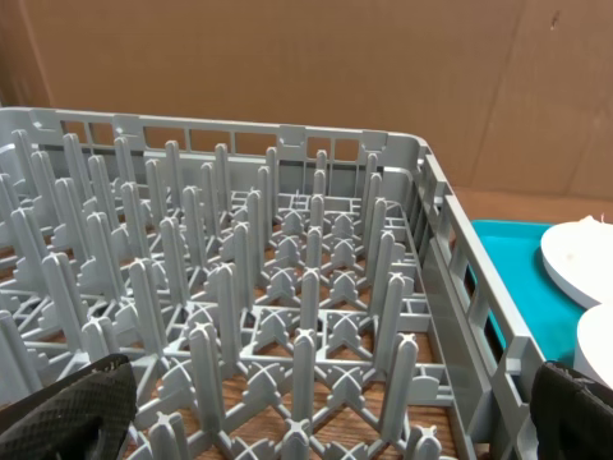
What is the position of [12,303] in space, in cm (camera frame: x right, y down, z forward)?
(-21.8, 5.5, 32.2)

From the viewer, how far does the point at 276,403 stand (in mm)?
254

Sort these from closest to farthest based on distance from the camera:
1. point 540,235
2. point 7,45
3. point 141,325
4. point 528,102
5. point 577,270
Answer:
1. point 141,325
2. point 577,270
3. point 540,235
4. point 528,102
5. point 7,45

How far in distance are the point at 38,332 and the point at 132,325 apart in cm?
6.0

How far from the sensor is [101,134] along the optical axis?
0.516 m

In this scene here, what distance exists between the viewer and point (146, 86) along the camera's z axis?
0.601 m

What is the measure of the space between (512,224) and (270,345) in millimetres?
319

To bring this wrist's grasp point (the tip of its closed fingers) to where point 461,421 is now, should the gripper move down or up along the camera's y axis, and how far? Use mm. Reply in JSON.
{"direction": "down", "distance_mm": 85}

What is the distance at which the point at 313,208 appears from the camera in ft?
1.334

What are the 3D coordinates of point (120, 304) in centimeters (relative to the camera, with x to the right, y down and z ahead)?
(-13.6, 5.5, 31.4)

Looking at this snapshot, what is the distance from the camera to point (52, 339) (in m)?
0.297

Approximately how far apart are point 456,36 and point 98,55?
480 mm

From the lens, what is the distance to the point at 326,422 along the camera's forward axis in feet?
0.858

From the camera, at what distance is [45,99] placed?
25.99 inches

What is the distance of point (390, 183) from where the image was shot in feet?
1.512

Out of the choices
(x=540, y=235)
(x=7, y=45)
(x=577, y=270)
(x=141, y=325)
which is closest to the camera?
(x=141, y=325)

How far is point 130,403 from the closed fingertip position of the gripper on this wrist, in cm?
4.6

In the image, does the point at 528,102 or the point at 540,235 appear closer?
the point at 540,235

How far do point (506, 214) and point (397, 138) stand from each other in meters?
0.194

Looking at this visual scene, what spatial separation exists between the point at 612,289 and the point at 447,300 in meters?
0.204

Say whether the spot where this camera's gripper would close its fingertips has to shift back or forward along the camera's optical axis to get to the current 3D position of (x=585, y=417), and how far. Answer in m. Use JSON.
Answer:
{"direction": "back", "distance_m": 0.023}

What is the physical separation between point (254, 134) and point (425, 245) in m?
0.241

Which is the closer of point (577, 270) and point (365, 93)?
point (577, 270)

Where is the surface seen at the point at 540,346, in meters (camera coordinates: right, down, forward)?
(0.190, 0.095, 0.322)

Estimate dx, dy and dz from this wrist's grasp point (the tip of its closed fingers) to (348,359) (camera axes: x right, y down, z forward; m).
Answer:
(0.025, 0.061, 0.208)

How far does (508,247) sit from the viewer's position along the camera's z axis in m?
0.441
